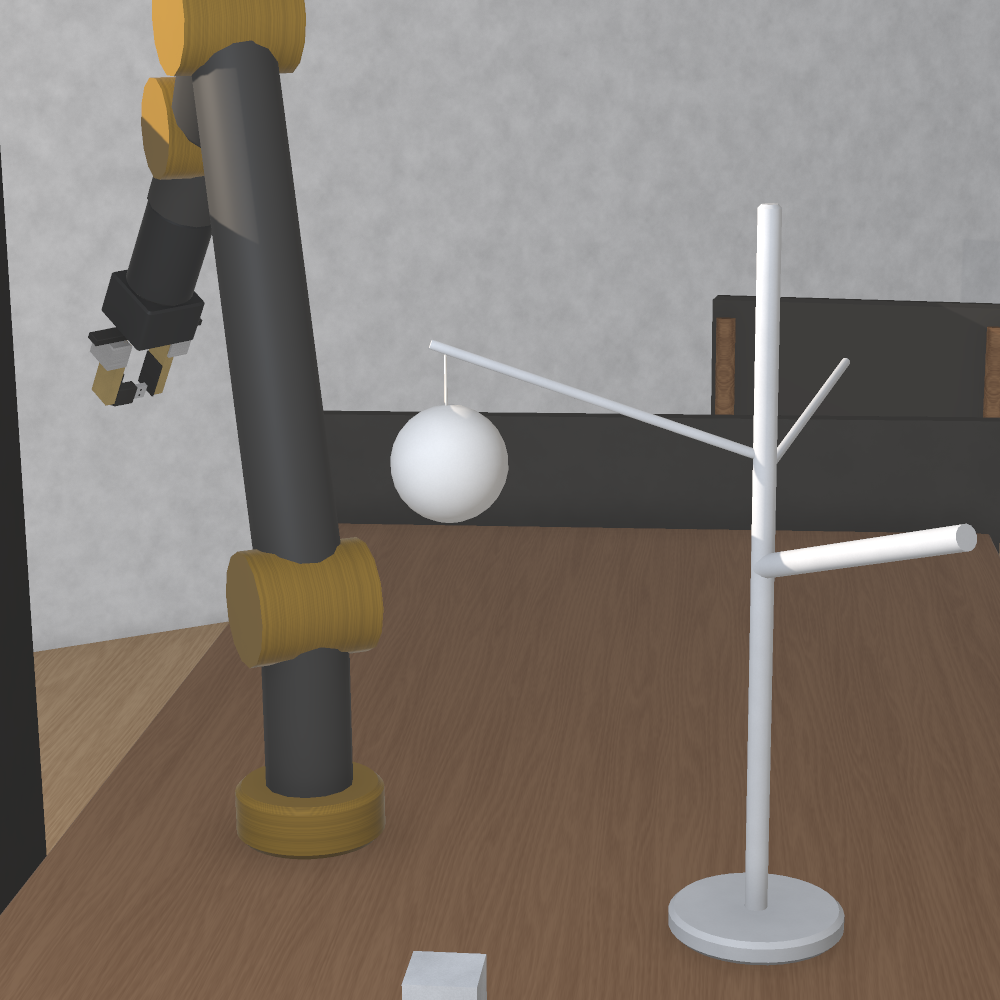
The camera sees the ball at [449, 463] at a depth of 4 ft.
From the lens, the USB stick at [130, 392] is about 6 ft away.
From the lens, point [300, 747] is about 4 ft away.
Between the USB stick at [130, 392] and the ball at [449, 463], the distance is 2 ft.
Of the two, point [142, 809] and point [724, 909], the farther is point [142, 809].
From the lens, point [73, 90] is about 13 ft away.
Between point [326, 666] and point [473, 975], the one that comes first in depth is point [473, 975].
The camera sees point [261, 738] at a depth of 5 ft.
